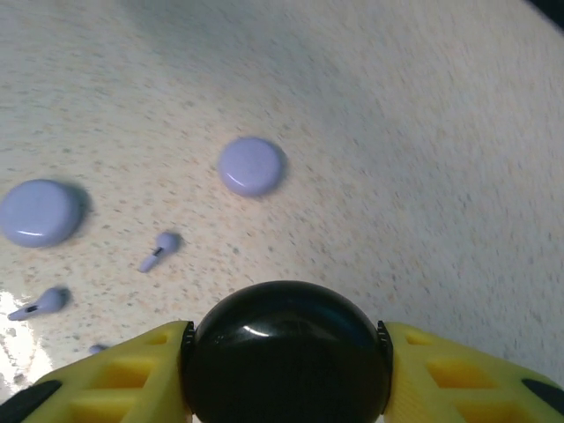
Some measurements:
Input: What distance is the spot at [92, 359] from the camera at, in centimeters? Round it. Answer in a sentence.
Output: The spot at [92, 359] has a depth from the camera of 7 cm.
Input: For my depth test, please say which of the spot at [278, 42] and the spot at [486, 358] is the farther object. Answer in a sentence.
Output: Measured from the camera, the farther of the spot at [278, 42] and the spot at [486, 358] is the spot at [278, 42].
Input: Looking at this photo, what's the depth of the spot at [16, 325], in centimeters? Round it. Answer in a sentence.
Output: The spot at [16, 325] lies at roughly 22 cm from the camera.
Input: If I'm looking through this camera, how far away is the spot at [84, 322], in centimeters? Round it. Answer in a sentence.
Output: Looking through the camera, the spot at [84, 322] is about 23 cm away.
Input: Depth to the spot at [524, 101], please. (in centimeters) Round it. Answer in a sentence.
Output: The spot at [524, 101] lies at roughly 35 cm from the camera.
